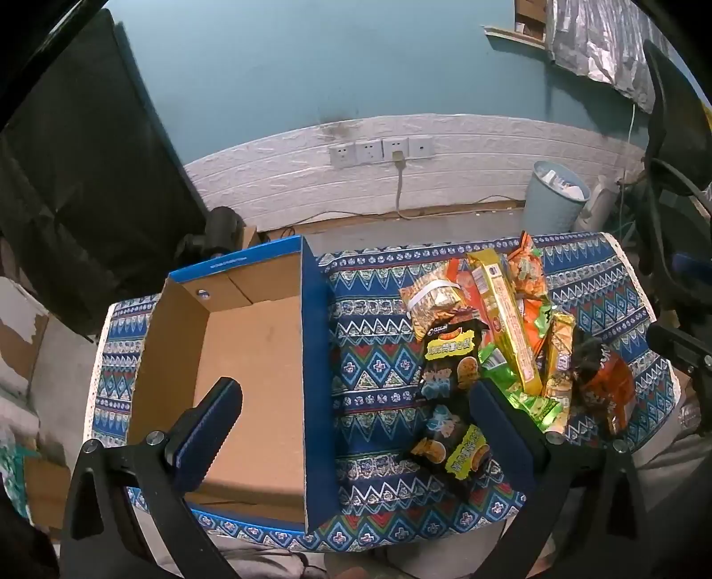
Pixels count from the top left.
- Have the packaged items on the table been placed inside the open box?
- No, the packaged items are lying on the tablecloth beside the box.
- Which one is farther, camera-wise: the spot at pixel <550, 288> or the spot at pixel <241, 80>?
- the spot at pixel <241, 80>
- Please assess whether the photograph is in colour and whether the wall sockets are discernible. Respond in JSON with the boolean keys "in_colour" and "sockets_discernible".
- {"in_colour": true, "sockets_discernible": true}
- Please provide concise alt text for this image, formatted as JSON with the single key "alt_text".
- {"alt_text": "An open cardboard box with blue outer sides and a pile of colourful snack packets on a table covered with a patterned blue cloth, with two dark gripper arms in the foreground."}
